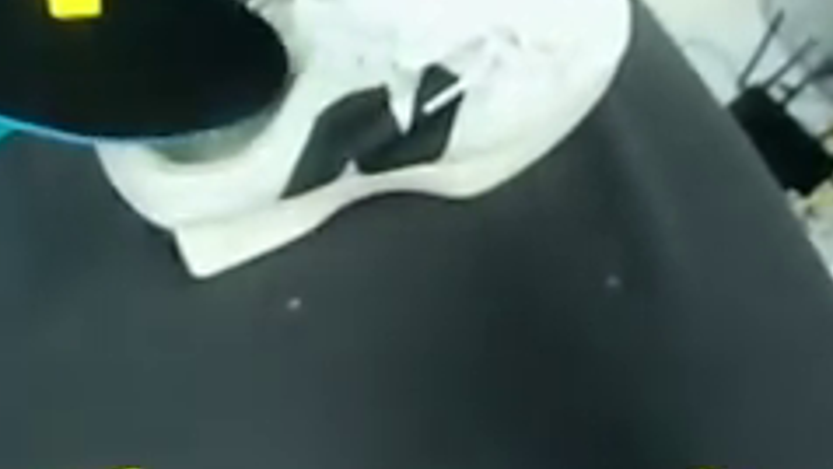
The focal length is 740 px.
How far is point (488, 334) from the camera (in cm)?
37.0
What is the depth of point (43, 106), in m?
0.25
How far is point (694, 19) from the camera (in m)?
1.35
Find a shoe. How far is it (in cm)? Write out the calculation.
Pixel: (446, 71)
Edge pixels: (252, 3), (484, 190)
Span in the image = sqrt((484 - 252)^2 + (190 - 3)^2) = 298 px
Actual span: about 15.5 cm
Depth = focal length * actual span / span in the image = 740 * 15.5 / 298 = 38.5 cm
